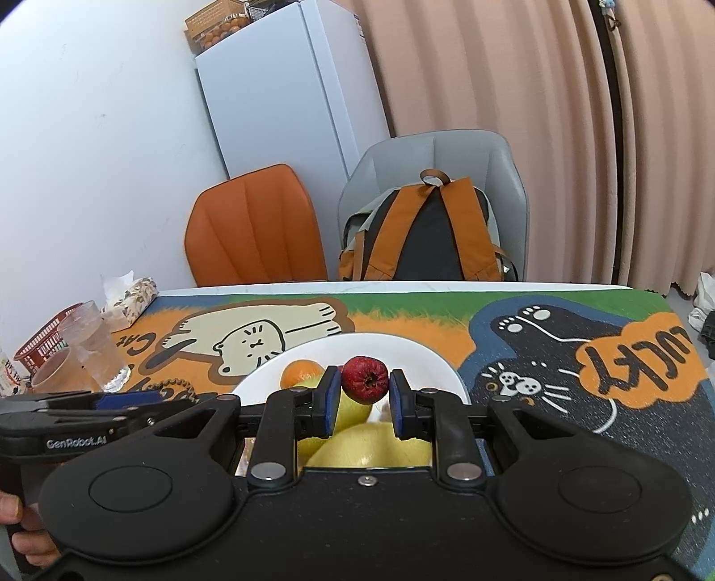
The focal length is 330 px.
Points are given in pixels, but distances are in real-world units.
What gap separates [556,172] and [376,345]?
1.284 m

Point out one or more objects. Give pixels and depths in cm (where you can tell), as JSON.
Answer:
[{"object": "white plate", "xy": [429, 353], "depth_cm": 26.3}, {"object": "small red fruit", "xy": [365, 379], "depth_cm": 13.4}, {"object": "glass", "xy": [94, 353]}, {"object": "grey chair", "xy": [447, 152], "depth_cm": 72.7}, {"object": "backpack", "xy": [425, 233], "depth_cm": 65.5}]

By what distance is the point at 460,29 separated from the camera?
976 mm

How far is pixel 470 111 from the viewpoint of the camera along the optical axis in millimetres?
1174

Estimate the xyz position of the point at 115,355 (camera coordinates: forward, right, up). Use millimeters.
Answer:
(379, -367, -90)

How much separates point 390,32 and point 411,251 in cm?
108.5

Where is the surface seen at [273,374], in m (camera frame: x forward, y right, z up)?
(0.295, -0.087, -0.074)

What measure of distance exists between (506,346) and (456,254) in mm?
338

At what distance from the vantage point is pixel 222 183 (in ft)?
3.523

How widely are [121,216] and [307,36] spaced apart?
787 millimetres

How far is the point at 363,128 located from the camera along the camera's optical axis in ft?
3.389

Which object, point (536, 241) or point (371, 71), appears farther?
point (536, 241)

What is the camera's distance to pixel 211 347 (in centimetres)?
42.6

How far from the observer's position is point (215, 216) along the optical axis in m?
1.042

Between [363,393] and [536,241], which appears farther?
[536,241]

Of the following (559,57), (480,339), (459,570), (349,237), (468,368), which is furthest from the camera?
(559,57)

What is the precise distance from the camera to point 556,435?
6.9 cm

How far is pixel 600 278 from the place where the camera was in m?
1.304
